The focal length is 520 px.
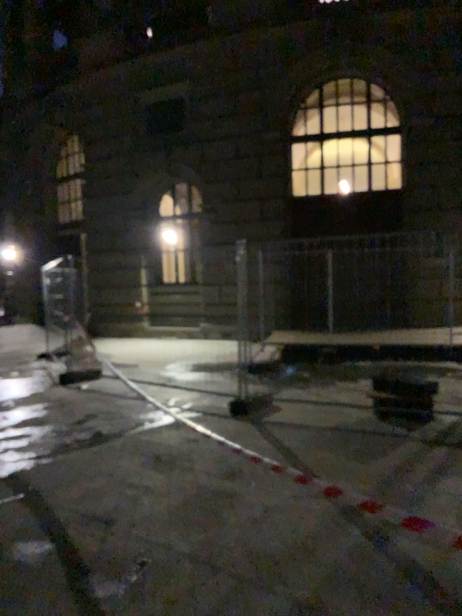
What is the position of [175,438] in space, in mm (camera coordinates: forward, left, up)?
(4906, 515, -1295)

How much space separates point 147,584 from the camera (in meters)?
2.48

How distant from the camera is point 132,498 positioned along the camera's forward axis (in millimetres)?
3502

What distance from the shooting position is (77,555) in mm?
2752

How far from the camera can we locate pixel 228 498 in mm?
3480

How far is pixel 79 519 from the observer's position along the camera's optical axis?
3.18 m

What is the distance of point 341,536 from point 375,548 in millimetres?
203

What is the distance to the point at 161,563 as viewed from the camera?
2.67m

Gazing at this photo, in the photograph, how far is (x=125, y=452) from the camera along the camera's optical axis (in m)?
4.45

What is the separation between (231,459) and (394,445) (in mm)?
1448

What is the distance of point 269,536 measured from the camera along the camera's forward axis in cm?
294

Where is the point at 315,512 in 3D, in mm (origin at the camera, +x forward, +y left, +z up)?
(3262, -537, -1331)

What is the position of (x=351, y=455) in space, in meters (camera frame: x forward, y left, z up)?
(4.34, -1.02, -1.29)

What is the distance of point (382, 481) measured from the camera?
383cm
